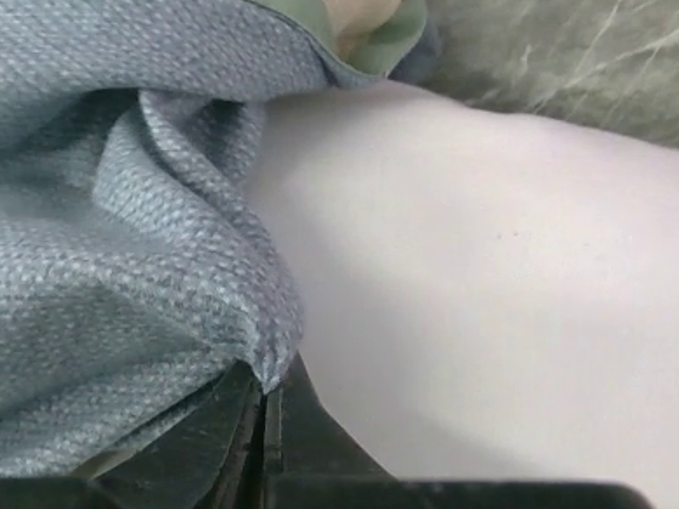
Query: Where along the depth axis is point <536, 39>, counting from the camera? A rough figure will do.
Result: 33 cm.
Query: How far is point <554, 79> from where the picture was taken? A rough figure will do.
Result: 33 cm.
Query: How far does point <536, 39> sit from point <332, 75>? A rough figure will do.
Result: 18 cm.
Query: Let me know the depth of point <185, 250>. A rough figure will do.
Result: 13 cm.
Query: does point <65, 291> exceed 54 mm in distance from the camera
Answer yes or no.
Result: Yes.
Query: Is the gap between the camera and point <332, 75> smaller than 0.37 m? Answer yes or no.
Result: Yes.
